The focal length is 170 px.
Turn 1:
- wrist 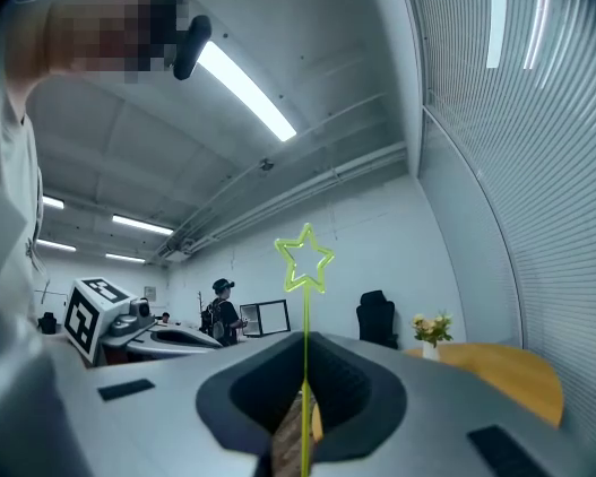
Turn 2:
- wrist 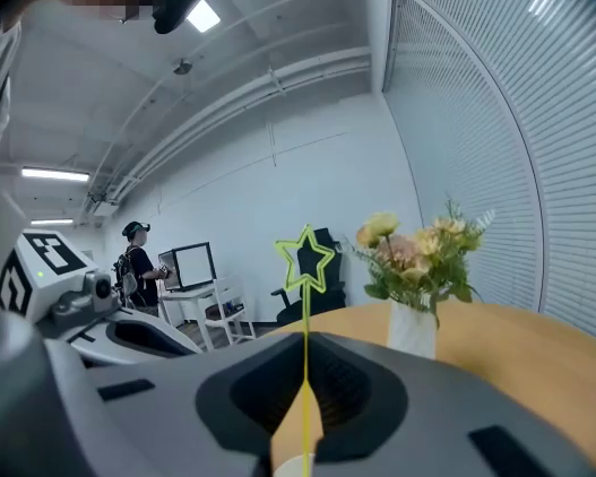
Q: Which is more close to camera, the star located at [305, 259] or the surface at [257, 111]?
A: the star located at [305, 259]
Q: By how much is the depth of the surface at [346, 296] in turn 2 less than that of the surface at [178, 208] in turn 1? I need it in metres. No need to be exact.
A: 1.9 m
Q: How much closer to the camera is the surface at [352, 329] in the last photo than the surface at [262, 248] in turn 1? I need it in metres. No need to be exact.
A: 2.8 m
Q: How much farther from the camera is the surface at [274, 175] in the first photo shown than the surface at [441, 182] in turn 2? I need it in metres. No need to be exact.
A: 2.2 m
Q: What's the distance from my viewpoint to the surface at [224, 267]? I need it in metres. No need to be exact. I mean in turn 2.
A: 2.3 m
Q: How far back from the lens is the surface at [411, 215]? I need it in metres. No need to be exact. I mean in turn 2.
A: 1.5 m
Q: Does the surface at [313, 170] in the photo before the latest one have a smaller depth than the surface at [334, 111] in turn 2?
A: nope
